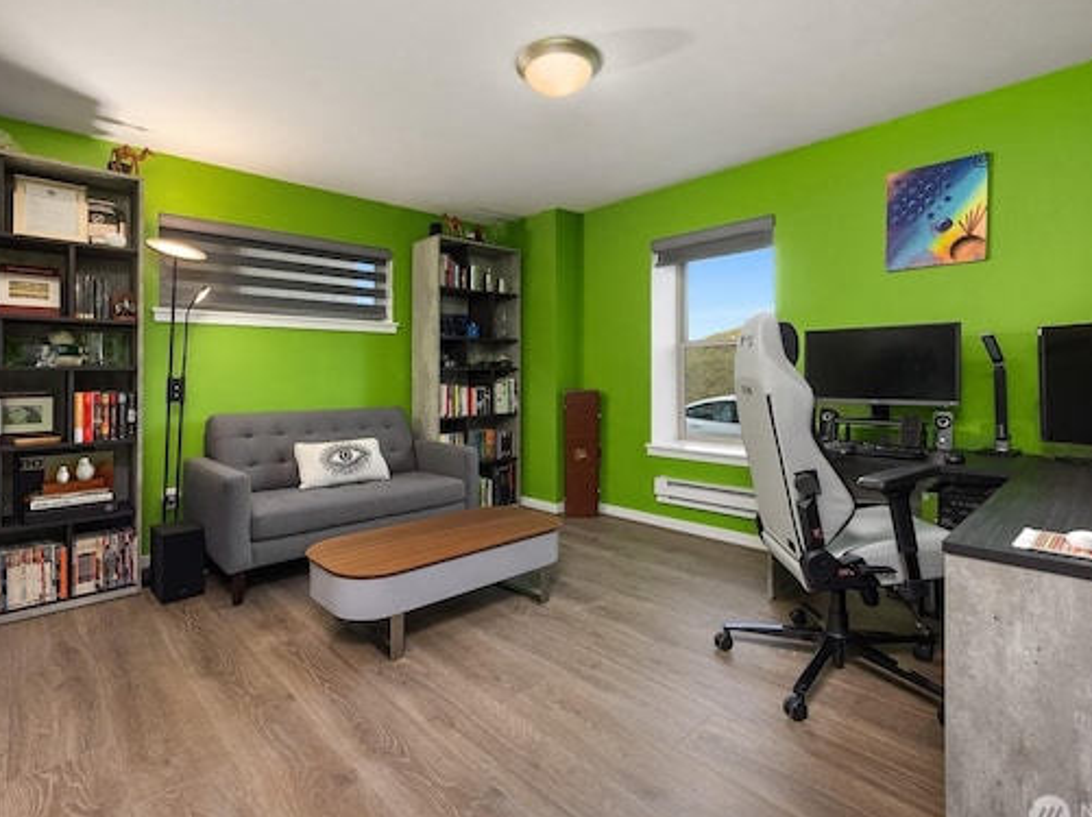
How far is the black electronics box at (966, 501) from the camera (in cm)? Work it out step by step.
Endpoints: (941, 526), (1003, 477)
Physical span: about 31.5 cm
Apparent span = sqrt((1003 - 941)^2 + (526 - 477)^2) = 79 px
Focal length: about 560 px
Depth = focal length * physical span / apparent span = 560 * 31.5 / 79 = 223.3 cm
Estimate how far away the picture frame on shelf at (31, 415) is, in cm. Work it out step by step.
Endpoints: (1, 415), (55, 415)
Physical span: about 26.0 cm
Apparent span = 55 - 1 = 54 px
Depth = focal length * physical span / apparent span = 560 * 26.0 / 54 = 269.6 cm
